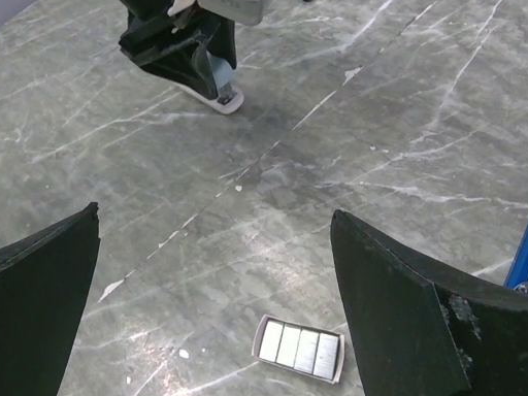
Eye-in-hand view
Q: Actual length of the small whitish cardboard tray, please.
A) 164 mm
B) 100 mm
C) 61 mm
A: C
